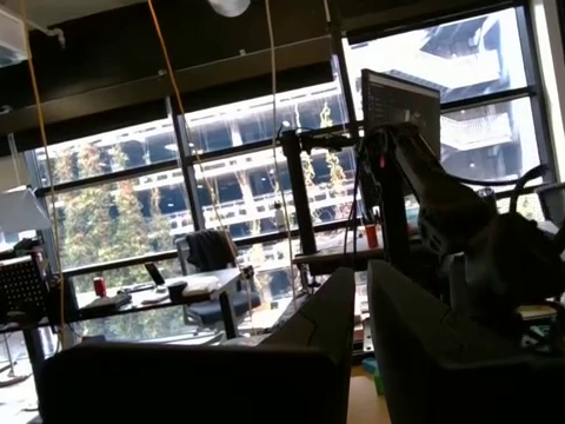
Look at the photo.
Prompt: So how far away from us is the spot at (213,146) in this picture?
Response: 135.3 inches

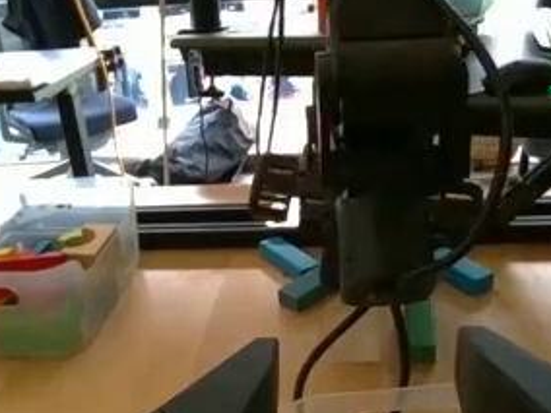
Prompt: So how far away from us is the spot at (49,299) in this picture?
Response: 18.6 inches

